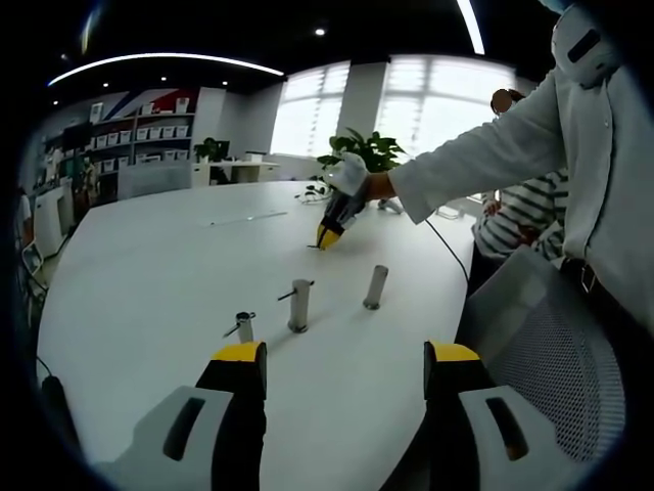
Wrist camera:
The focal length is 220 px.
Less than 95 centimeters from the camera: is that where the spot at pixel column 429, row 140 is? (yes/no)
No.
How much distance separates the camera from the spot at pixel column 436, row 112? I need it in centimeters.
206.7 centimeters.
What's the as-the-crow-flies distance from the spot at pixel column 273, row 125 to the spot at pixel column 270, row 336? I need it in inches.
186.1 inches.
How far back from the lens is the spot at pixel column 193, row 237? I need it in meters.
0.407 meters.
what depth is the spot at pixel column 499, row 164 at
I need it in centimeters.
28.2 centimeters.
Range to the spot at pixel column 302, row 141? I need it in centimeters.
350.3 centimeters.
